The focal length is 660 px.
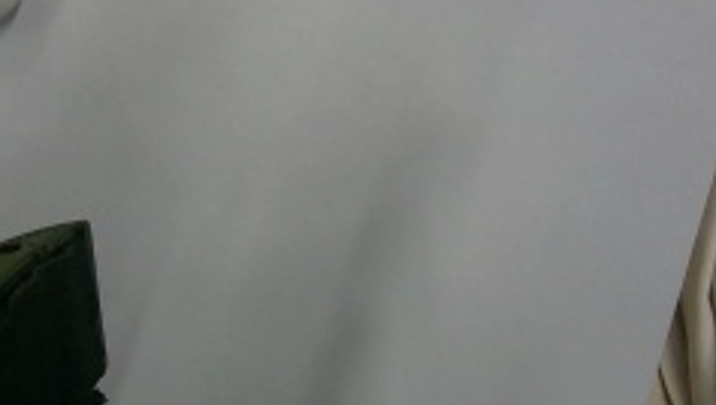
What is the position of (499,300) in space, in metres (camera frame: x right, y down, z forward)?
(0.043, 0.030, 0.196)

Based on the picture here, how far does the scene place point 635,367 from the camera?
200 millimetres

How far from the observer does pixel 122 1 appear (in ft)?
0.620

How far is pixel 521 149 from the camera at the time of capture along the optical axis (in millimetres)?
201

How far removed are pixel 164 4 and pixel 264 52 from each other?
0.103ft

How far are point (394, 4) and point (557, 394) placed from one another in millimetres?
128

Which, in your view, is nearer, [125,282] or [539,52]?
[125,282]

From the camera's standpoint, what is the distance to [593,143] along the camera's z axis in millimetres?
204

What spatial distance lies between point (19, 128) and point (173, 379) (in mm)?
82

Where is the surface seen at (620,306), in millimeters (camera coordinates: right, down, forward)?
(81, 32, 201)

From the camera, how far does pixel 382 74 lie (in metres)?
0.197

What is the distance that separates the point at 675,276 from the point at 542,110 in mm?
67

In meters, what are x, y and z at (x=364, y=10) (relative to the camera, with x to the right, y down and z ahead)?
(0.002, -0.057, 0.198)

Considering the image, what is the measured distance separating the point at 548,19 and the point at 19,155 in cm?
16.1

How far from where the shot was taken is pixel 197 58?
19.0 cm

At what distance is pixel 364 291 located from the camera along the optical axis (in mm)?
191

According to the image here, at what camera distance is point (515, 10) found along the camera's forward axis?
8.03 inches

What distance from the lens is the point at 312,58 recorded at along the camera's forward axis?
0.195 metres

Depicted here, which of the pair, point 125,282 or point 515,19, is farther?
point 515,19

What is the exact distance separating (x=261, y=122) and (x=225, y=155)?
0.047 feet
